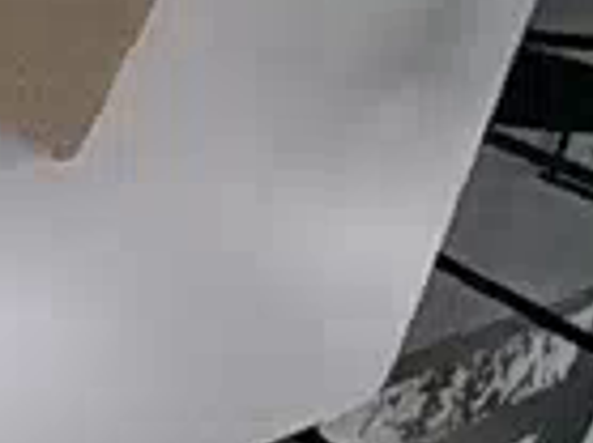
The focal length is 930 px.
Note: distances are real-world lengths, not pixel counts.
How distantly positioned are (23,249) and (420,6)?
0.368 m

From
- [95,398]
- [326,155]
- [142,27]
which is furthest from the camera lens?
[326,155]

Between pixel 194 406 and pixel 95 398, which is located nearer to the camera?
pixel 95 398

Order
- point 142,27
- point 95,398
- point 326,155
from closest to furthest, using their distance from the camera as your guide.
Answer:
point 142,27
point 95,398
point 326,155

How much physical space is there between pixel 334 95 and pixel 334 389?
33.9cm

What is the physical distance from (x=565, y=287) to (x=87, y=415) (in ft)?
12.057

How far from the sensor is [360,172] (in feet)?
2.546

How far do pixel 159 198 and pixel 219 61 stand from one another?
9.5 centimetres

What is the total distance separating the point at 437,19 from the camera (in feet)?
2.494

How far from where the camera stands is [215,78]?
0.592 metres

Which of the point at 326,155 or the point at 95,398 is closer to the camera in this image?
the point at 95,398

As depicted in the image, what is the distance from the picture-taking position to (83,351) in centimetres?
60.9

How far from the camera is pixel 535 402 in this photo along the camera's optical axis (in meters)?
4.566

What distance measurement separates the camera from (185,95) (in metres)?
0.578

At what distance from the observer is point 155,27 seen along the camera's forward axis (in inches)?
20.94

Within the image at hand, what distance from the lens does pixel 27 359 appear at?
1.871 ft

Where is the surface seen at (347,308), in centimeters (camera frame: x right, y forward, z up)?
(4.1, 86.7, -7.9)

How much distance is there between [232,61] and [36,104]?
0.566 feet

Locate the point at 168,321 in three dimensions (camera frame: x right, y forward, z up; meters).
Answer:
(-0.094, 0.668, -0.072)

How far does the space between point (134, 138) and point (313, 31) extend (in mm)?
161

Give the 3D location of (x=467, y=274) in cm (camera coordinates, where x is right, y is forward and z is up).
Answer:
(35.7, 217.9, -11.7)

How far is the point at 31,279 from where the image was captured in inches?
21.31

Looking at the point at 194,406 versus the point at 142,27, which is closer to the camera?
the point at 142,27
